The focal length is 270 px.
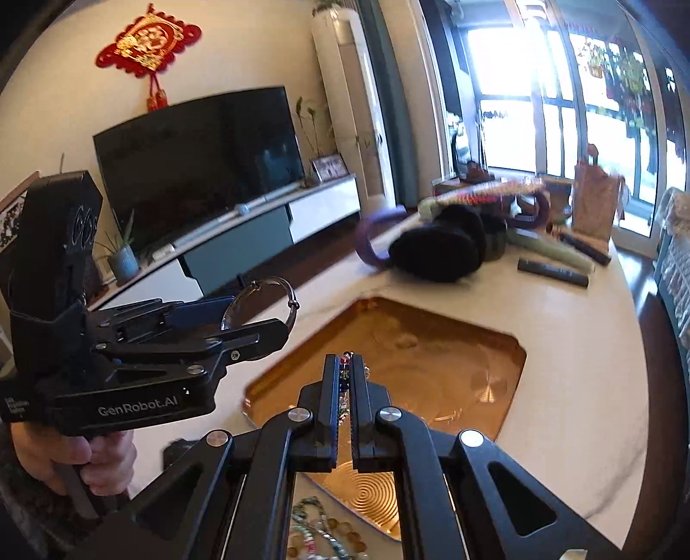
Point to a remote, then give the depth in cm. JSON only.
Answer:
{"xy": [552, 272], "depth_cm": 36.1}

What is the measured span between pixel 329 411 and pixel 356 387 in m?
0.02

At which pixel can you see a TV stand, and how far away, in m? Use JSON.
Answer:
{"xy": [242, 233], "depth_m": 1.171}

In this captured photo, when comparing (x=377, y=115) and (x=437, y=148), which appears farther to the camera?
(x=437, y=148)

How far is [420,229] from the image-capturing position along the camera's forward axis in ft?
1.14

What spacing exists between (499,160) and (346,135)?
92.65 inches

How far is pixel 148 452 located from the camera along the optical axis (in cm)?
21.9

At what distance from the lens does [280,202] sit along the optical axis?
4.261 feet

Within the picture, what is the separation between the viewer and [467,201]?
1.406ft

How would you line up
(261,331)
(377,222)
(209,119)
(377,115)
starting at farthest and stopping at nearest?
(377,115), (209,119), (377,222), (261,331)

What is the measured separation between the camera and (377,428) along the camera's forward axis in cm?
7.4

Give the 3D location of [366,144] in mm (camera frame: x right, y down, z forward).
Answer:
(156, -1002, 1577)

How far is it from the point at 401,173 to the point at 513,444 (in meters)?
2.07

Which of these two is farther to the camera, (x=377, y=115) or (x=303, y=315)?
(x=377, y=115)

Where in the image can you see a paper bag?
(597, 203)

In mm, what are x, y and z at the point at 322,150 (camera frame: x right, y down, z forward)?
(-138, -949, 1580)

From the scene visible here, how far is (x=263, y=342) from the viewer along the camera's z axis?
0.455 feet

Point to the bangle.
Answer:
(283, 284)

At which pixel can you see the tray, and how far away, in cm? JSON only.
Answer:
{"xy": [431, 373], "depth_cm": 27.3}

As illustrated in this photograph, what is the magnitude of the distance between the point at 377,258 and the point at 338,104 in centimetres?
156.7

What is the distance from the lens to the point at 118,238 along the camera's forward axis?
83.5 cm

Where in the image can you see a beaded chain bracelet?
(344,379)

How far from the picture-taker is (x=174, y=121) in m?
0.85
